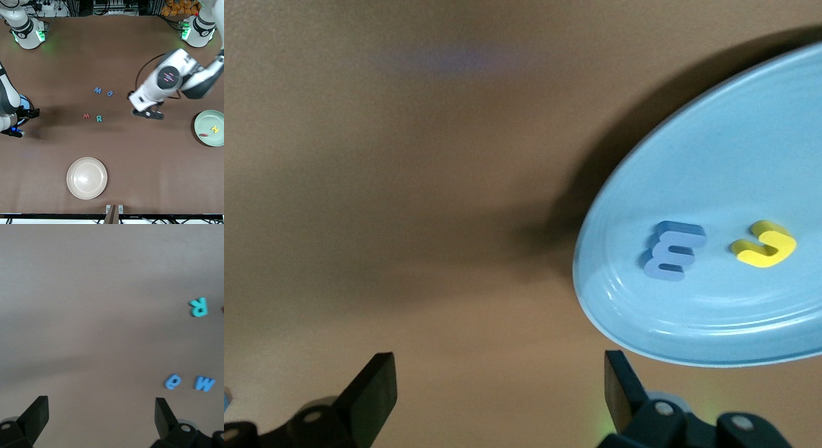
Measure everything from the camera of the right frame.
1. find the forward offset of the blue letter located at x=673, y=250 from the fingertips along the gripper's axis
2.8 centimeters.
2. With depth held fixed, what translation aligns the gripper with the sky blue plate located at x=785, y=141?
Right: 12.1 centimeters; up: 9.6 centimeters.
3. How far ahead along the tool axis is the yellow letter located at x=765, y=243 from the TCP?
2.8 centimeters.
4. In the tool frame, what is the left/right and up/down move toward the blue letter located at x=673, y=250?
Right: 8.8 centimeters; up: 4.4 centimeters.
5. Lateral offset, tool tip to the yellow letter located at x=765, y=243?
Right: 13.7 centimeters.
